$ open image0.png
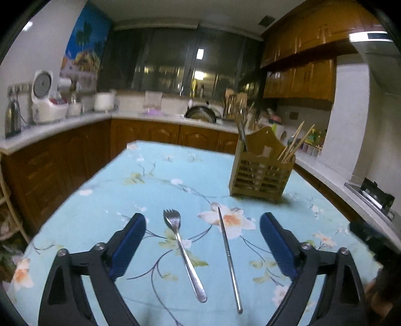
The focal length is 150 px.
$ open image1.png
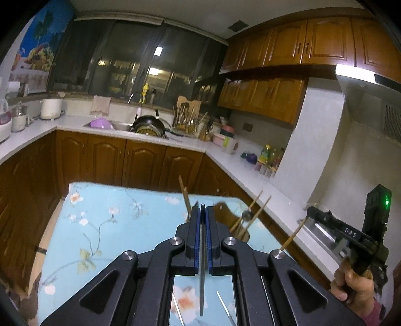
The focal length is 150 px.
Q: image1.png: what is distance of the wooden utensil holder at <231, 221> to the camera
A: 37.6 cm
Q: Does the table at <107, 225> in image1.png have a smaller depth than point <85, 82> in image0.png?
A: Yes
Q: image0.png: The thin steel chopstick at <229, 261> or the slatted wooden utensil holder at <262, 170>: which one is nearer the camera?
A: The thin steel chopstick
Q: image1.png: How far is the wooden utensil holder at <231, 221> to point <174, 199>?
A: 30.4 cm
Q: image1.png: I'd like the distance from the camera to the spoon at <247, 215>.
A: 36.4 cm
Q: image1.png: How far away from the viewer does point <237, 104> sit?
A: 149.8 cm
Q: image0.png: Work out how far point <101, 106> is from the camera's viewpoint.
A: 133.1 cm
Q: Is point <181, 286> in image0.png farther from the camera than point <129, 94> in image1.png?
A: No
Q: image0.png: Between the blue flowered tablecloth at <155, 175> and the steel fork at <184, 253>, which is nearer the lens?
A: The steel fork
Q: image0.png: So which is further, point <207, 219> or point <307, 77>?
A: Point <307, 77>
